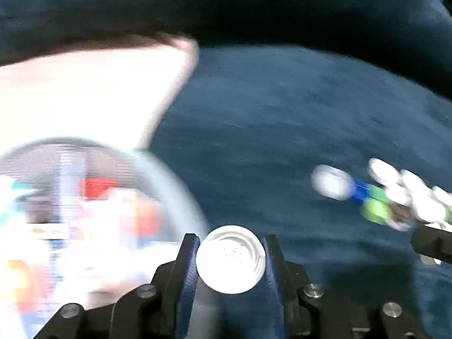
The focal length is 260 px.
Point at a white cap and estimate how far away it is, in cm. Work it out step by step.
Location: (230, 264)
Endpoints: (231, 225), (231, 294)
Apparent span = 294 − 225 = 69 px
Actual span ≈ 3.1 cm
Depth = focal length × actual span ÷ apparent span = 260 × 3.1 ÷ 69 = 11.7 cm
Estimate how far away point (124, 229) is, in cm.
16.8
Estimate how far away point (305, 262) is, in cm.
24.8
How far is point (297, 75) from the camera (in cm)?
44.7
